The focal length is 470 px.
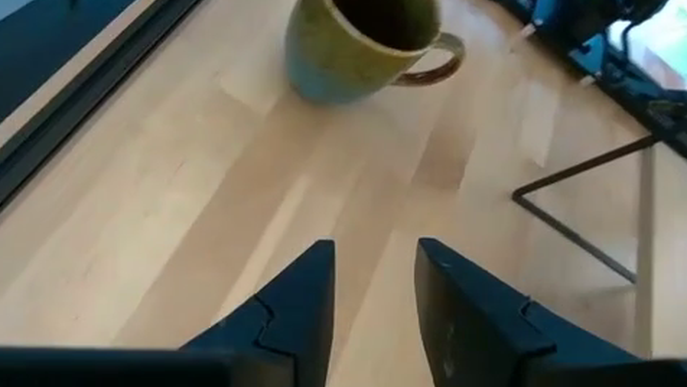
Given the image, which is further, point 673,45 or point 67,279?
point 673,45

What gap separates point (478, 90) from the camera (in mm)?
526

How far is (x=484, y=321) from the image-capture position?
0.07 meters

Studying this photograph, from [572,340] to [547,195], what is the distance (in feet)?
1.63

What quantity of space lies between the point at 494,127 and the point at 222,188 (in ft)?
1.03

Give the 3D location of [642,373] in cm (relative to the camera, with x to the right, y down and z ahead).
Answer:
(2.4, 1.5, 3.9)

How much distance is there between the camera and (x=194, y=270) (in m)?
0.32

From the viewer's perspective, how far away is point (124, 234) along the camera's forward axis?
1.017 ft

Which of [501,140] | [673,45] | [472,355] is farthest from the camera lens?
[673,45]

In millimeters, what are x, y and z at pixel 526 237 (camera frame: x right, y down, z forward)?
(185, 44, 482)

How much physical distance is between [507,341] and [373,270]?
32.9 centimetres

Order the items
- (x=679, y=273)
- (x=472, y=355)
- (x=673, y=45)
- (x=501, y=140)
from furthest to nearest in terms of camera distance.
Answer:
(x=673, y=45), (x=501, y=140), (x=679, y=273), (x=472, y=355)

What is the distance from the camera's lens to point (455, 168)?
0.47 m

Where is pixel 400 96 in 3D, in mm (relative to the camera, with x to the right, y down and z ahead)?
(57, -98, 468)

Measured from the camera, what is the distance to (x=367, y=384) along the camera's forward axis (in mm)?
354

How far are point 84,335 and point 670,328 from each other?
1.196 ft

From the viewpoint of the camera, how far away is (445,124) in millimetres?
483

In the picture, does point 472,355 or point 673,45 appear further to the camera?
point 673,45

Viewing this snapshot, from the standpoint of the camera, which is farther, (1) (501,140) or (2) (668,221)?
(1) (501,140)

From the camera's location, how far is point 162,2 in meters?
0.36

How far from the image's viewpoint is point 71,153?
31.0 cm

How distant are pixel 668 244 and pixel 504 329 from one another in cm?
33.6

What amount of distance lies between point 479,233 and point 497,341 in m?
0.41
